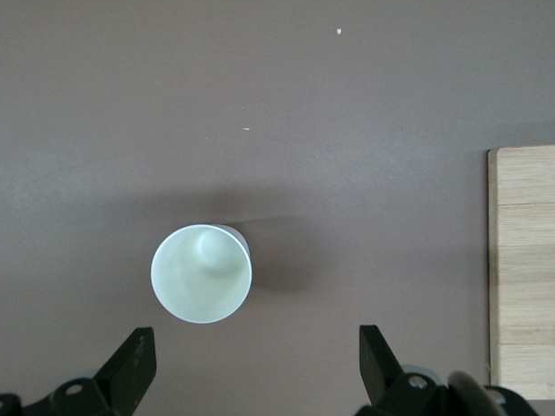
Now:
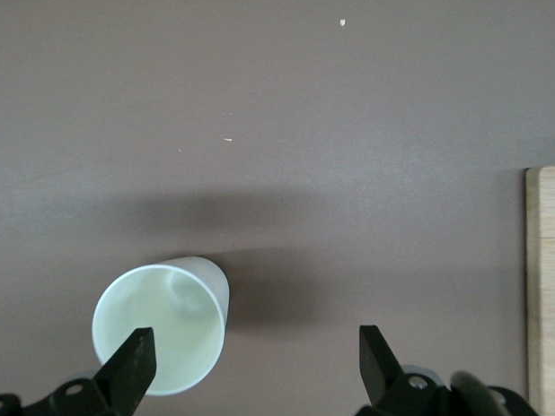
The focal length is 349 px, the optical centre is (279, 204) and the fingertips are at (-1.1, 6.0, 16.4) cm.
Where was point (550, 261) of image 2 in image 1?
[505, 223]
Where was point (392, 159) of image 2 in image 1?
[380, 143]
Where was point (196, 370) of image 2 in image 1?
[227, 308]
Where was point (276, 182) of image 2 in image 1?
[285, 163]
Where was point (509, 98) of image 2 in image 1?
[475, 92]
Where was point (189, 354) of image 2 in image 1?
[223, 299]
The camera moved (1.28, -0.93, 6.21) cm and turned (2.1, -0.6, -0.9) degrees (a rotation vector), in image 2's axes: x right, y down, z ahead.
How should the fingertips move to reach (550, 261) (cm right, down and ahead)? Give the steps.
Same point in image 1: (505, 223)
Lens distortion: small
Without the rotation = (505, 223) rotated by (-2.1, 0.6, 0.9) degrees = (510, 240)
Disparity in x = 510 - 550 = -40 px
Pixels from centre = 510 - 279 = 231 px
Depth = (focal length * move right - pixels from centre * move ahead) / disparity = (349 * 1.28 - 231 * 6.21) / (-40) = (446.72 - 1434.51) / (-40) = -987.79 / (-40) = 24.7 cm
Right of the camera ~ 19.4 cm
Down from the camera ~ 4.0 cm
From the fingertips = (right, down, depth) - fingertips = (19.4, 4.0, 24.7) - (-1.1, 6.0, 16.4) = (20.5, -2.0, 8.3) cm
Is that point where the fingertips would close? no
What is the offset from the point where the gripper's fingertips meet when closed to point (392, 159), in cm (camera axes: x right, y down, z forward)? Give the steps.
Same point in image 1: (380, 143)
Lens distortion: small
Without the rotation = (380, 143) rotated by (-2.1, 0.6, 0.9) degrees = (384, 158)
Disparity in x = 384 - 392 = -8 px, too small to triangulate
Depth ~ 26.8 cm
Right of the camera = (x - centre x) * depth / focal length = (392 - 279) * 26.8 / 349 = 8.7 cm
Down from the camera = (y - centre y) * depth / focal length = (159 - 204) * 26.8 / 349 = -3.5 cm
From the fingertips = (right, down, depth) - fingertips = (8.7, -3.5, 26.8) - (-1.1, 6.0, 16.4) = (9.8, -9.5, 10.4) cm
Is that point where the fingertips would close? no
